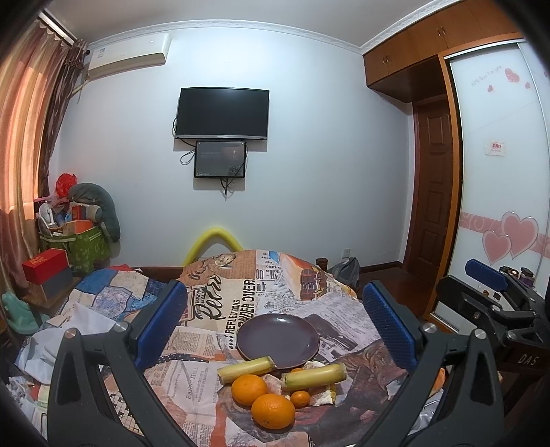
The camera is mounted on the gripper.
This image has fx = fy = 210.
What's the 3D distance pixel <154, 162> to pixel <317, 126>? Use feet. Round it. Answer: About 5 ft.
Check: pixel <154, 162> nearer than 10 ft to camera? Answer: Yes
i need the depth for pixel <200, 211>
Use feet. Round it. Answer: I'd say 5 ft.
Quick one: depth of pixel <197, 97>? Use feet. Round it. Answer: Its depth is about 5 ft.
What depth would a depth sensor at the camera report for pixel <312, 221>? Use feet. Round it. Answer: That's 6 ft.
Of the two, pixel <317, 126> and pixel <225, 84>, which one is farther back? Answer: My answer is pixel <317, 126>.
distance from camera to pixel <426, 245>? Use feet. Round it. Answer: Maybe 6 ft.
